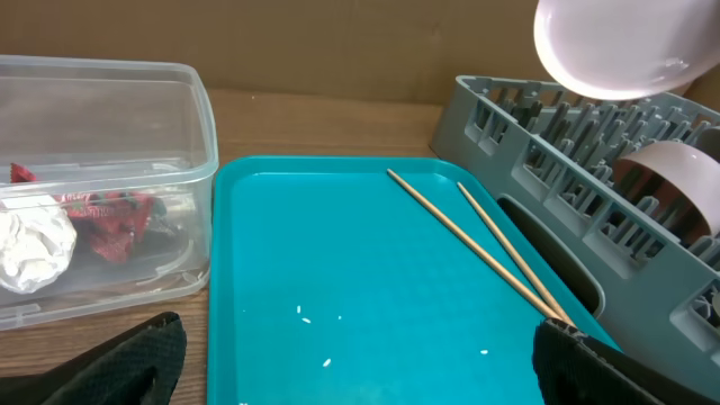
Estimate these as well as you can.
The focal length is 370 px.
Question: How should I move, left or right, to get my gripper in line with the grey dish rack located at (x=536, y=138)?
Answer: Right.

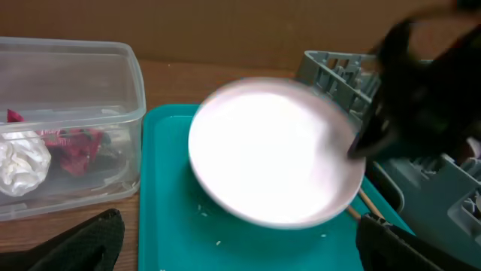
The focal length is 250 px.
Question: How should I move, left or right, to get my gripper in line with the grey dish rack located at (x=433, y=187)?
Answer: Right.

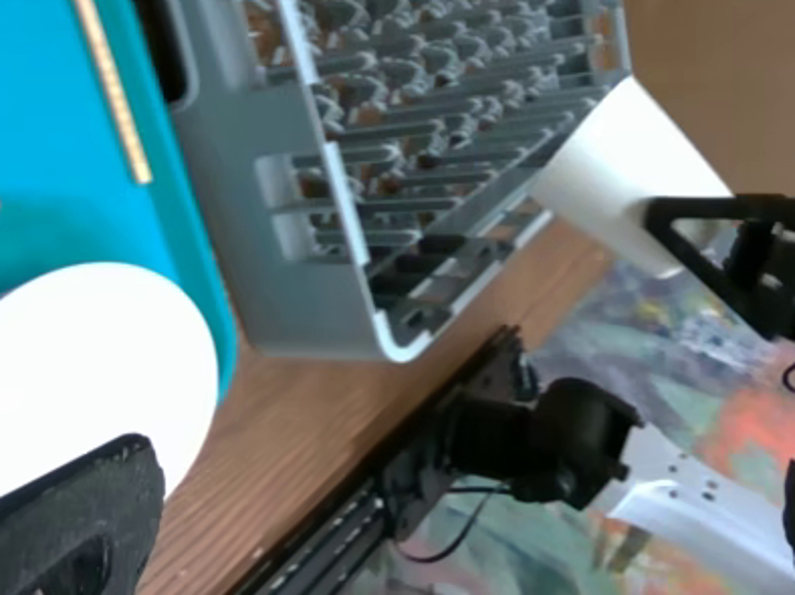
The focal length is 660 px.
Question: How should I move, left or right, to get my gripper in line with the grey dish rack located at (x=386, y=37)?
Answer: Left.

